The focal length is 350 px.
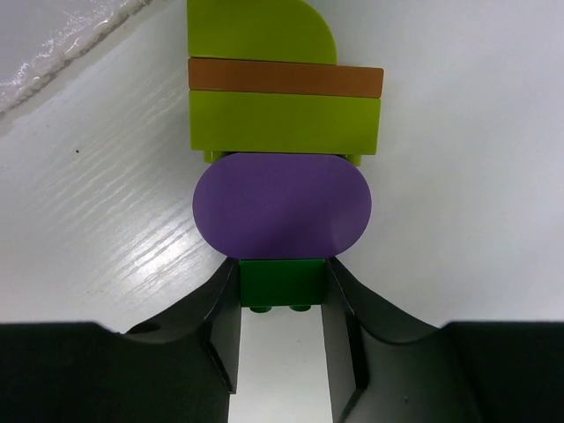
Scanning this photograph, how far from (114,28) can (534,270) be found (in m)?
0.216

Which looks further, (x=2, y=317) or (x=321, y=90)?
(x=2, y=317)

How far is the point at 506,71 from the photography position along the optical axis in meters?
0.147

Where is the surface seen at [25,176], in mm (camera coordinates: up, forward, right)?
(16, 137, -105)

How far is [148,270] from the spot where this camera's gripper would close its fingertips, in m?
0.059

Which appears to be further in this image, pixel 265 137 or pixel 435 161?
pixel 435 161

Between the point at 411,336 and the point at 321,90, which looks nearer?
the point at 411,336

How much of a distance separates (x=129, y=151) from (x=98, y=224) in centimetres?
3.4

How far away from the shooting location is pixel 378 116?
0.117 meters

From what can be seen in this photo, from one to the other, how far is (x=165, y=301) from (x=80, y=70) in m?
0.100

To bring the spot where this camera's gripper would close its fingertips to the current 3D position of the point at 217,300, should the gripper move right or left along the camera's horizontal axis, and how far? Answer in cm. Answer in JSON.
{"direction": "left", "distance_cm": 1.7}

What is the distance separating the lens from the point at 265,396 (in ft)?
0.572

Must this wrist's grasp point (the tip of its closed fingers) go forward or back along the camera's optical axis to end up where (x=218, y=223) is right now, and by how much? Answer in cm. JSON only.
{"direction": "back", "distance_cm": 2.9}

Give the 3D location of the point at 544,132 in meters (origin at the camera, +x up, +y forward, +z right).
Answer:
(0.038, 0.155, 0.116)

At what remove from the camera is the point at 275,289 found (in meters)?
0.127

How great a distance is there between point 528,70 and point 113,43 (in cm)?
17.0

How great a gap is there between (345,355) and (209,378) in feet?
0.108

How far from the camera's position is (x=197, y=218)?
120 millimetres

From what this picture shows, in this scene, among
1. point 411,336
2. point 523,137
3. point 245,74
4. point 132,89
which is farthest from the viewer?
point 523,137

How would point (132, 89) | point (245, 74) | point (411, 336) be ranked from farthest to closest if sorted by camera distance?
point (132, 89)
point (245, 74)
point (411, 336)

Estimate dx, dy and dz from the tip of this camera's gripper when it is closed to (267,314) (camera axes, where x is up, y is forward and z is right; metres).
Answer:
(-0.025, 0.014, -0.007)

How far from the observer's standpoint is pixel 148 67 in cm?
13.2

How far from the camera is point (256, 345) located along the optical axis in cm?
16.7

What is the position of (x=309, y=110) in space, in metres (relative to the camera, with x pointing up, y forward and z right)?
(0.035, 0.114, 0.007)

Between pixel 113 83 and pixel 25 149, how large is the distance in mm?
44

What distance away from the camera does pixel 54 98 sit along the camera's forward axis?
131mm

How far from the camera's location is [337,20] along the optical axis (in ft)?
0.442
